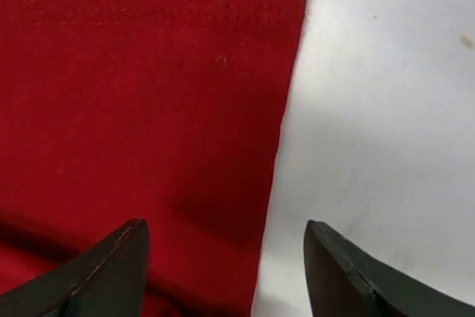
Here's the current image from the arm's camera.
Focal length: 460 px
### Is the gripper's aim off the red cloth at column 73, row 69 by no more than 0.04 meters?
No

